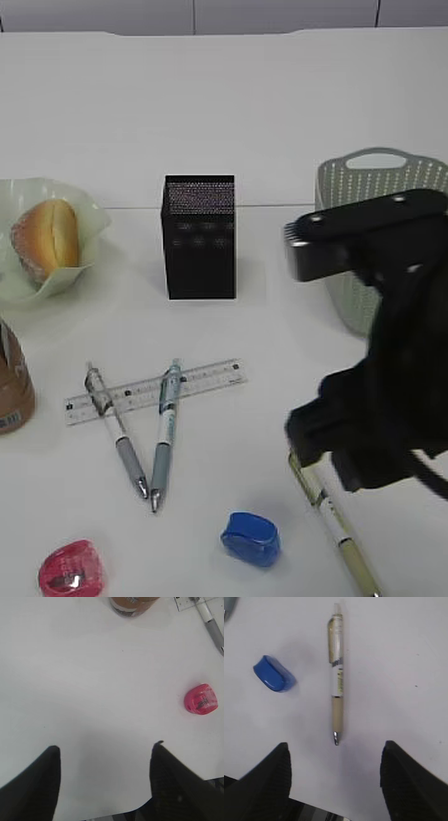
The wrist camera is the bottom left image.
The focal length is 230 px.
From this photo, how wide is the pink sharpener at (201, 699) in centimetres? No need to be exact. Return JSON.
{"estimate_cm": 4}
